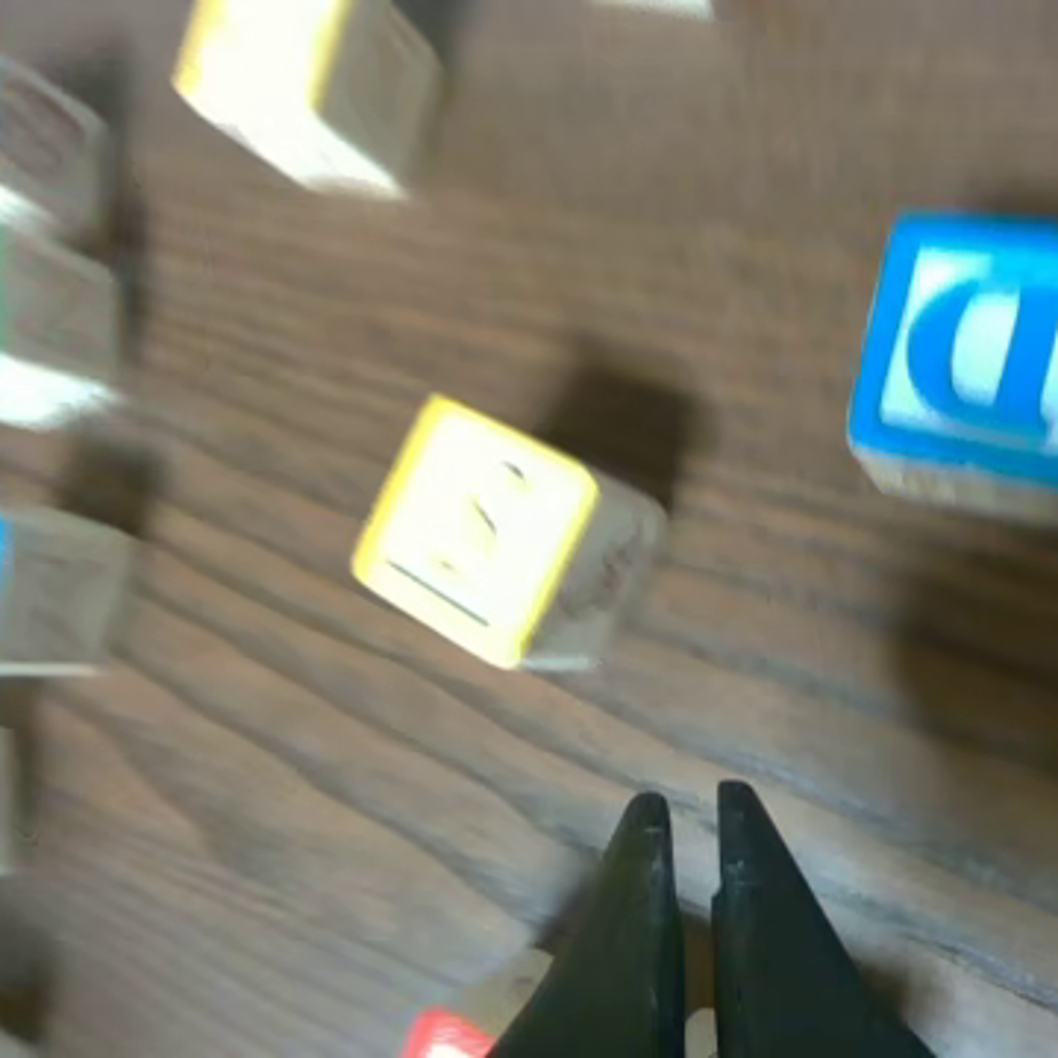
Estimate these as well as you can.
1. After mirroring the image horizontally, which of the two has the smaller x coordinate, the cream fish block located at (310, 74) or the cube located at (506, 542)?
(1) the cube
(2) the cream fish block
(1)
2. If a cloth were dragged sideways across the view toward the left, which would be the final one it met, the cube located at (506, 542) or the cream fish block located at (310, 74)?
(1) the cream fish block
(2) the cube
(1)
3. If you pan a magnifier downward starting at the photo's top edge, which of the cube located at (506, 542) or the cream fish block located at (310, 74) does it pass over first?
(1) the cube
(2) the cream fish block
(2)
